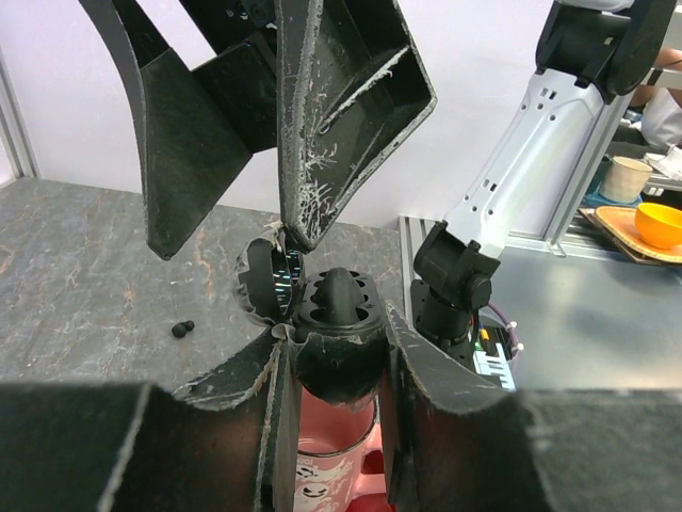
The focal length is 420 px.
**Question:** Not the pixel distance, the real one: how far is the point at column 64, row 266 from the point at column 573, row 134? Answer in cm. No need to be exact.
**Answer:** 65

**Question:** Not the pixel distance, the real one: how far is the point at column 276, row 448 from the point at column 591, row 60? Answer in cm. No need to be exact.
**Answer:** 44

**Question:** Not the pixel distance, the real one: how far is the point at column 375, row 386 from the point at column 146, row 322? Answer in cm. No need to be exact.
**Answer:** 48

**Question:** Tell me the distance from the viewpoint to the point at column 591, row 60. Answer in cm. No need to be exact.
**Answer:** 38

